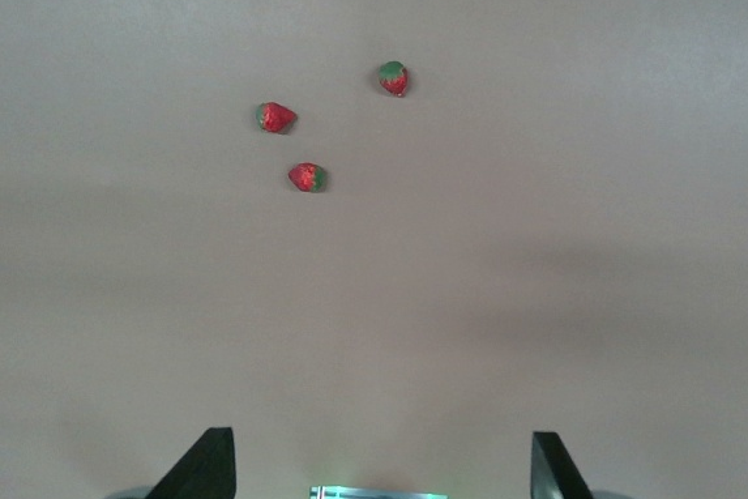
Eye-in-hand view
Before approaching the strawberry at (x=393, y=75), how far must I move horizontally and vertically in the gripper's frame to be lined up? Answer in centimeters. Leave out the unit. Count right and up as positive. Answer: -1, 21
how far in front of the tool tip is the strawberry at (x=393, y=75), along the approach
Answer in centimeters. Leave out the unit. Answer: 40
